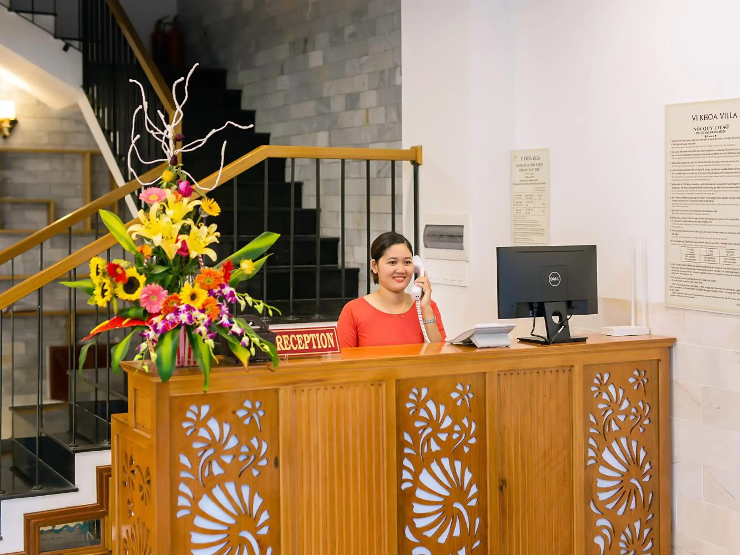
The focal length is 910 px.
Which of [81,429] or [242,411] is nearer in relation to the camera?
[242,411]

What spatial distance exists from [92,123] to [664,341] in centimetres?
526

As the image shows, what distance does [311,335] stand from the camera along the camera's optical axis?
3.20 metres

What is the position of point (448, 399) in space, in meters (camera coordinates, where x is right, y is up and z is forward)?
(0.29, -0.46, 3.39)

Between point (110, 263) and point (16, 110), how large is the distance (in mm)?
6664

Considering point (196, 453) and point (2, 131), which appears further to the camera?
point (2, 131)

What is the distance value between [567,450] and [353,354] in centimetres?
97

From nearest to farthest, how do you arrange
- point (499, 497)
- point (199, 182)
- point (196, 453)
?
1. point (196, 453)
2. point (499, 497)
3. point (199, 182)

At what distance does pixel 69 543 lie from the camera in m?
5.39

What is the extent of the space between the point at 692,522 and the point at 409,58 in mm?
2701

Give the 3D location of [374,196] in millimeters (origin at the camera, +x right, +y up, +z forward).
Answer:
(29, 541, 6043)

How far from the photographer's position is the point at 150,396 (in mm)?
2883

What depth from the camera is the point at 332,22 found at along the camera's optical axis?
6593mm

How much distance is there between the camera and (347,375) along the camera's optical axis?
10.5ft

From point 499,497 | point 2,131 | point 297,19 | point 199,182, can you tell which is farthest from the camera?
point 2,131

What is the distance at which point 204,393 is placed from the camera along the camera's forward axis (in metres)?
2.94

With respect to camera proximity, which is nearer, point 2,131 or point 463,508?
point 463,508

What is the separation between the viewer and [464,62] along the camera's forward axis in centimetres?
447

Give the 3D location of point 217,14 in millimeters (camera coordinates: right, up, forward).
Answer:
(-1428, 2463, 8504)

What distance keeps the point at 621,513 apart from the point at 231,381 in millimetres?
1764

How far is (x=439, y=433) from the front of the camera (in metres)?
3.37

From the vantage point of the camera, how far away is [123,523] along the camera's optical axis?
3144 mm

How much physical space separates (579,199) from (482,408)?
49.6 inches
